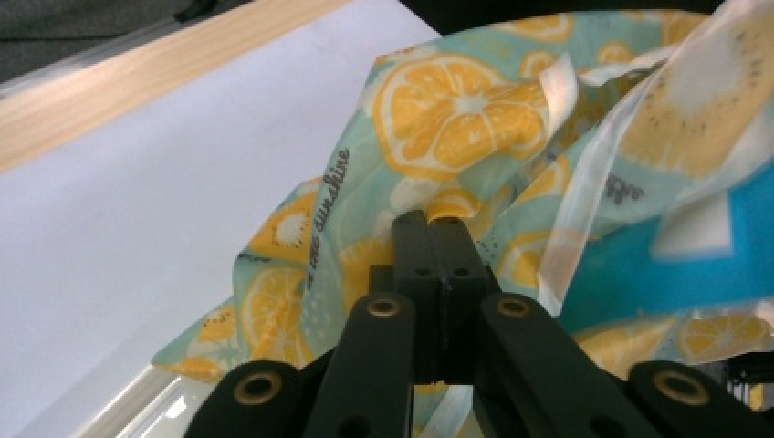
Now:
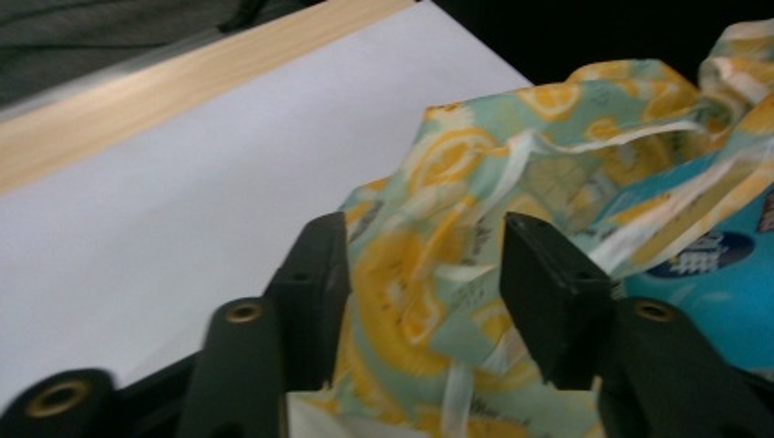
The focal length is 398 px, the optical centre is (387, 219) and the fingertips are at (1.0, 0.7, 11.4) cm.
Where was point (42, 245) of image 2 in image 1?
out of view
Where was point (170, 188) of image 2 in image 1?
[118, 191]
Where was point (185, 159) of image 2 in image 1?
[132, 160]
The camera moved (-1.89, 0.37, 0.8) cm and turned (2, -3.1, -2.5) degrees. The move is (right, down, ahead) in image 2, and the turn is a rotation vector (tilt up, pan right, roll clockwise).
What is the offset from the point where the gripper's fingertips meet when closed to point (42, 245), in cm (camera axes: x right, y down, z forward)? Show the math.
Same point in image 1: out of view, so can't triangulate
Depth by eye ≈ 24.8 cm
Right of the camera ≈ -21.7 cm
Down from the camera ≈ 1.6 cm
Offset = (right, down, depth) − fingertips = (-21.7, 1.6, 24.8) − (1.0, 0.7, 11.4) = (-22.7, 0.9, 13.4) cm
If I closed now, would that point be between the fingertips? no
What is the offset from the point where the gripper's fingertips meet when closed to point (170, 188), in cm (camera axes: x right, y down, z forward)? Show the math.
Same point in image 1: (118, 191)
Lens distortion: small, but the parallax is too slight for a reliable depth
Depth by eye ≈ 28.8 cm
Right of the camera = (x − centre x) × depth ÷ focal length = (170 − 387) × 28.8 ÷ 398 = -15.7 cm
Down from the camera = (y − centre y) × depth ÷ focal length = (188 − 219) × 28.8 ÷ 398 = -2.2 cm
Offset = (right, down, depth) − fingertips = (-15.7, -2.2, 28.8) − (1.0, 0.7, 11.4) = (-16.7, -2.9, 17.4) cm
If I closed now, would that point be between the fingertips? no
